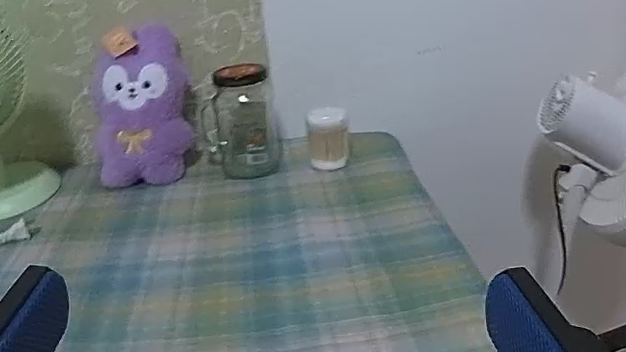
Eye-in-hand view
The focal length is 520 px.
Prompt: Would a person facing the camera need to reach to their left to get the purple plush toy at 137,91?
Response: no

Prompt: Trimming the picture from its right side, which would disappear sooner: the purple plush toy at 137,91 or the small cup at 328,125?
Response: the small cup

